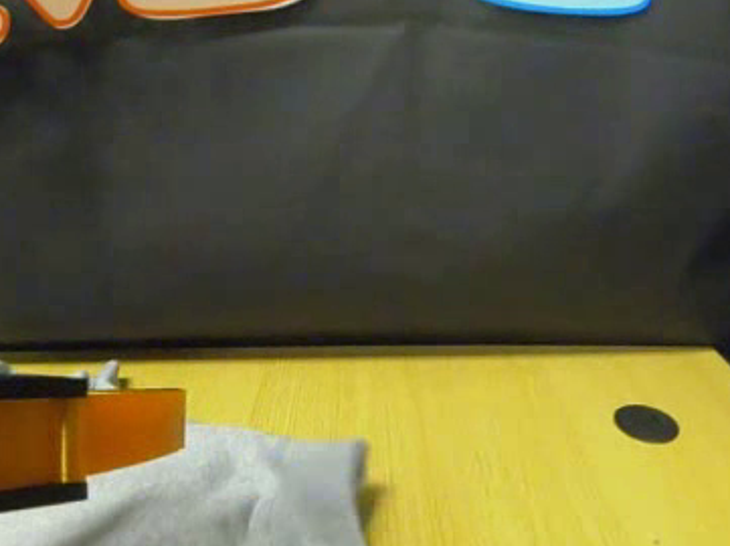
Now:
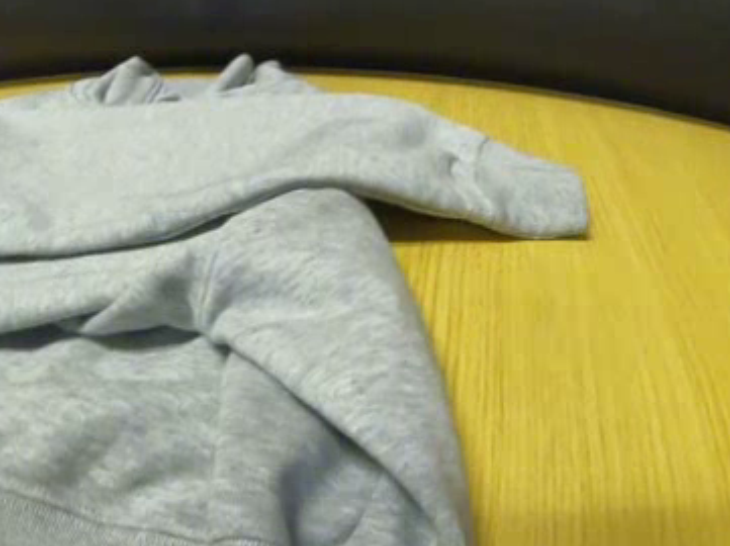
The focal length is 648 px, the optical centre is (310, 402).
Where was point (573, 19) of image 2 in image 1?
[380, 277]
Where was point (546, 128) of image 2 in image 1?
[355, 410]
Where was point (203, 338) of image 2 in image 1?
out of view
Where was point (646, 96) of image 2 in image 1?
[461, 335]
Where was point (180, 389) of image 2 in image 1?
out of view
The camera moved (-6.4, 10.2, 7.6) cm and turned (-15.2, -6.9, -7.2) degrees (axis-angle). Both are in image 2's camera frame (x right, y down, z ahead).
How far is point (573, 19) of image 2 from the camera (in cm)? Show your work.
Same point in image 1: (380, 277)
Lens distortion: too large to triangulate
Estimated depth ≈ 39.8 cm
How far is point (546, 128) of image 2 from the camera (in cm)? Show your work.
Same point in image 1: (355, 410)
Lens distortion: too large to triangulate
Estimated depth ≈ 39.0 cm
